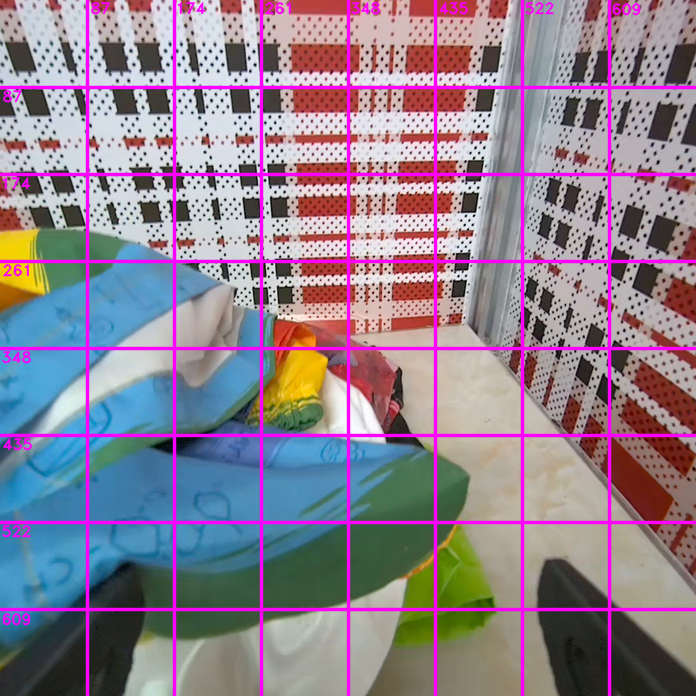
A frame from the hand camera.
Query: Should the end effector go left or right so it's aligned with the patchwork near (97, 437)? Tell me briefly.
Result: For the patchwork near (97, 437), it's left.
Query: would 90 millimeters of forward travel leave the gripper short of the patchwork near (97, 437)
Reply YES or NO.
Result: NO
